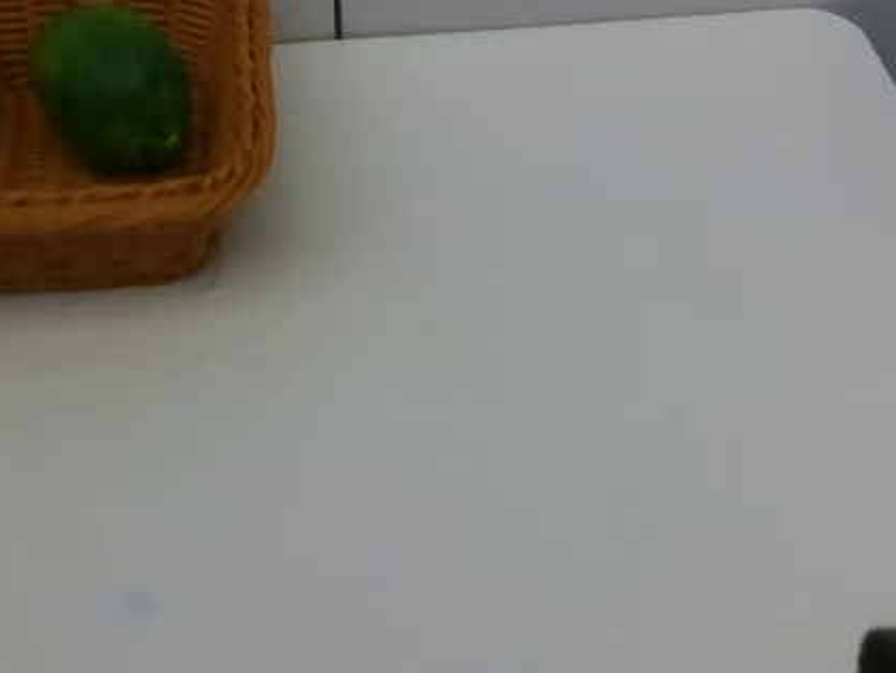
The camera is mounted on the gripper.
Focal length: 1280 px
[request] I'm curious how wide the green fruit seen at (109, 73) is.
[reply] 7 centimeters
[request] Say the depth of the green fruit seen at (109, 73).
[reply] 56 centimeters
